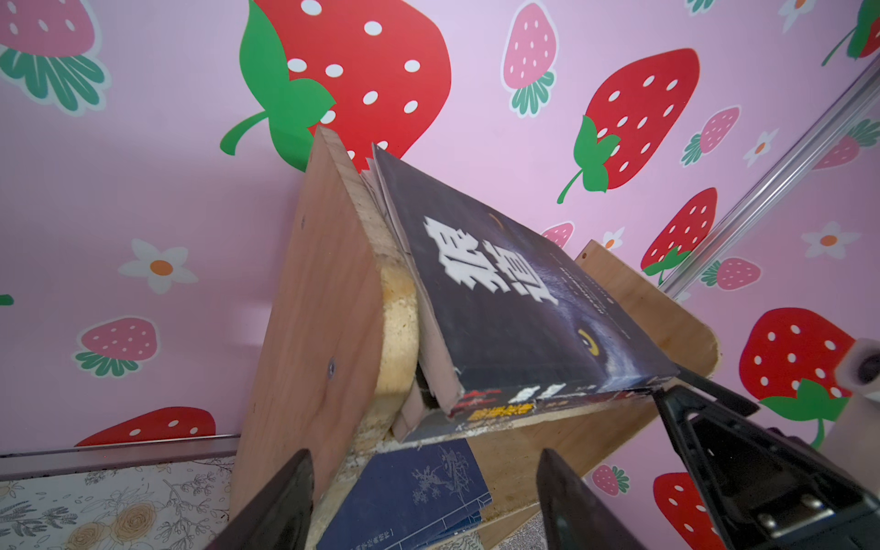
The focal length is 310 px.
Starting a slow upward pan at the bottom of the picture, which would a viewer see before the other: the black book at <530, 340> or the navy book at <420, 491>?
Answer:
the navy book
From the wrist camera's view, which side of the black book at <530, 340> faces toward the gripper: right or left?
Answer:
left
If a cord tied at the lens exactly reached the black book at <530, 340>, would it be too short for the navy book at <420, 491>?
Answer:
yes
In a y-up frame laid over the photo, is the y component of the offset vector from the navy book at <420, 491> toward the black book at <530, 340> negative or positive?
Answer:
positive
